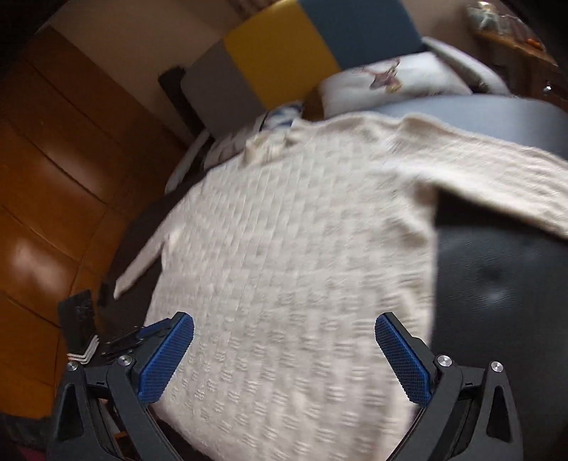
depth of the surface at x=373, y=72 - 18.7 in.
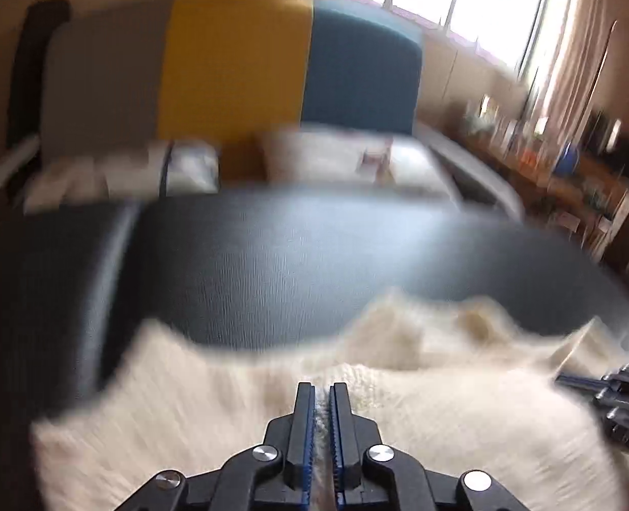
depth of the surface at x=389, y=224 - 12.2 in.
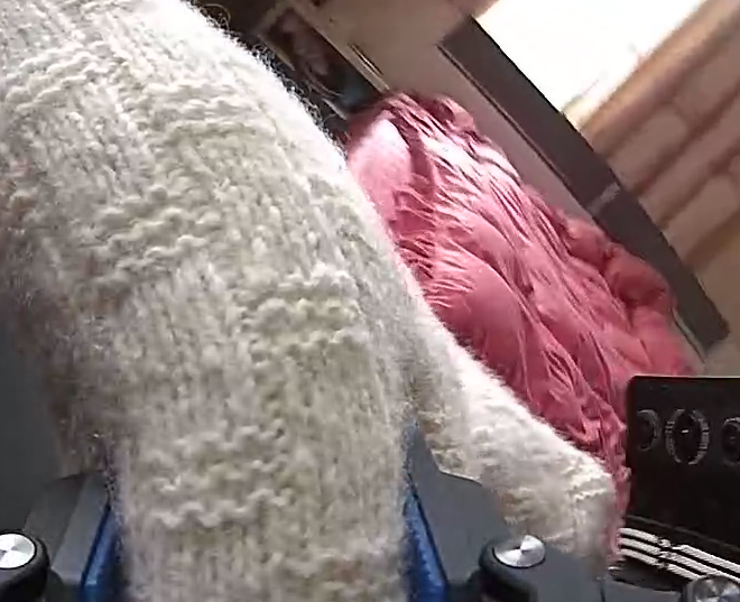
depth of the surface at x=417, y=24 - 105.1 in.
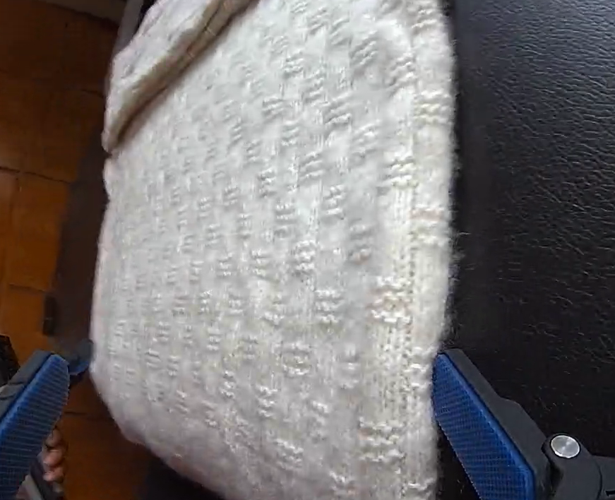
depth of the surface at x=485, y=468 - 3.3 in.
